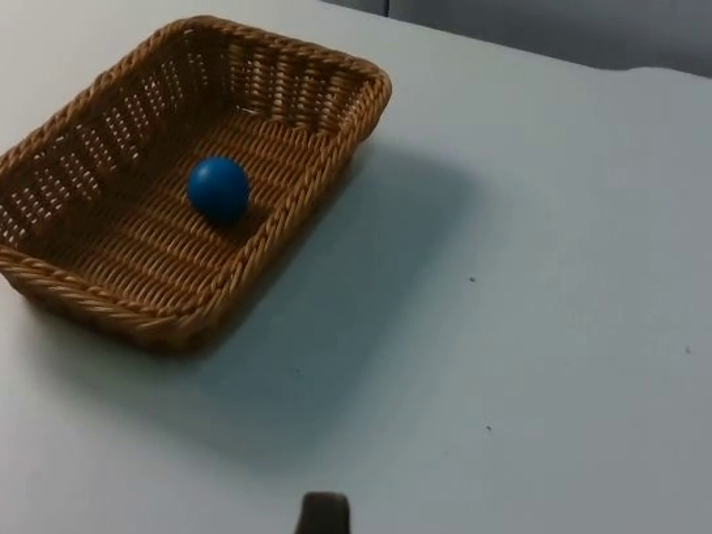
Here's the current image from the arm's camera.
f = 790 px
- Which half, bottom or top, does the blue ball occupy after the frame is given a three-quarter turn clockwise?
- bottom
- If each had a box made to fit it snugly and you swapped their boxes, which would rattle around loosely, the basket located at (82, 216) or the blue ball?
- the blue ball
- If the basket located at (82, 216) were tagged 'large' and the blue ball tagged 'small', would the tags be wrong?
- no
